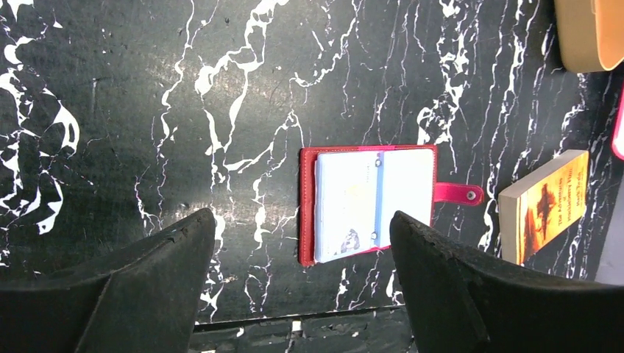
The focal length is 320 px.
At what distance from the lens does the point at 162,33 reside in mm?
206

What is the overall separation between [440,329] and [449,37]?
12.45 inches

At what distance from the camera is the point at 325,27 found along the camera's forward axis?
10.15 inches

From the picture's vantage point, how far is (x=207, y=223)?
13.7 centimetres

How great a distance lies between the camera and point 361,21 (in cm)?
27.3

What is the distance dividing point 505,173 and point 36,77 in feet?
1.553

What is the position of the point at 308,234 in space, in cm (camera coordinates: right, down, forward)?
(0.2, 4.8, 27.6)

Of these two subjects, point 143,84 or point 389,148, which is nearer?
point 143,84

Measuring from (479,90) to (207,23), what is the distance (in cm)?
30.0

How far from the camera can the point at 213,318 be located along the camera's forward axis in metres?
0.254

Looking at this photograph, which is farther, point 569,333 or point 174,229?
point 174,229

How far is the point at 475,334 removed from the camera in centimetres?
7.4

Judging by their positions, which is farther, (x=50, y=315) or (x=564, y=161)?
(x=564, y=161)

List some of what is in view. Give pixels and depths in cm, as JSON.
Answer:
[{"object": "red card holder", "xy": [371, 202], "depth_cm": 29.6}, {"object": "black marbled table", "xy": [110, 110], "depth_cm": 19.9}]

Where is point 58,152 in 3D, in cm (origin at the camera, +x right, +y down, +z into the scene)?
(-15.0, -1.6, 19.0)

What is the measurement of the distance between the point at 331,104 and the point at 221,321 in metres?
0.202

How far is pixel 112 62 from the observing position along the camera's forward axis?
0.641 ft

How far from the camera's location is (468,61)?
1.121ft
